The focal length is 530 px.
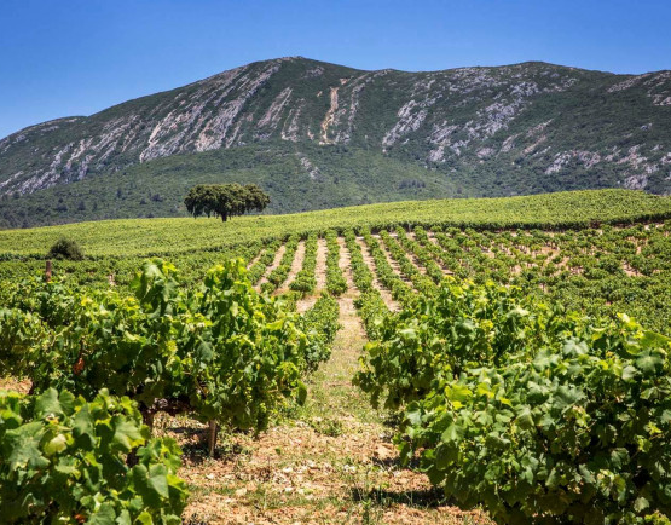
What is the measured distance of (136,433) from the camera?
3.61m

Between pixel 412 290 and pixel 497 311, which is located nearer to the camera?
pixel 497 311

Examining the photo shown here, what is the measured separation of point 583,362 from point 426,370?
429 cm

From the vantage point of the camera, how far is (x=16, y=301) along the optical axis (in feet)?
44.9

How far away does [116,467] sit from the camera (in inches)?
145

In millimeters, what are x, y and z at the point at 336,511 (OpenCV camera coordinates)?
(19, 3579, 7630)

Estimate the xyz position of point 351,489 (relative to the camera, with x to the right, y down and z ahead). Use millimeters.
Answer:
(256, 3662, 8549)

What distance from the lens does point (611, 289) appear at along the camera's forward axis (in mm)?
36992

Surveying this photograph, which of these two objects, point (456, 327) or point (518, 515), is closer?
point (518, 515)

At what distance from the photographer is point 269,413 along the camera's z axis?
7706 mm

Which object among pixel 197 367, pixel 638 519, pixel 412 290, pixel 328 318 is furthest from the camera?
pixel 412 290

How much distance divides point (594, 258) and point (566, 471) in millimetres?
47537

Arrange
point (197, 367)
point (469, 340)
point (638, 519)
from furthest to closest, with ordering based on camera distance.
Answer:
1. point (469, 340)
2. point (197, 367)
3. point (638, 519)

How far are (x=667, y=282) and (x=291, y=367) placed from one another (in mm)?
39363

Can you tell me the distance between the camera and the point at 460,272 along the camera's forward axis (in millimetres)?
44236

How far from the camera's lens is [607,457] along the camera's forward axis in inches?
191

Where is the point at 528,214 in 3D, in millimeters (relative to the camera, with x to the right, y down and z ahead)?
(26748, -6578, 72647)

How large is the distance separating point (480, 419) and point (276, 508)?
163 inches

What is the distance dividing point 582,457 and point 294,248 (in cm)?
5595

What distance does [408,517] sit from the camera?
7645 millimetres

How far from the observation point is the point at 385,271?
45183 mm

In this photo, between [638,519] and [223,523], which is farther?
[223,523]

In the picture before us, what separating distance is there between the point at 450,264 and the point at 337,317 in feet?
66.0
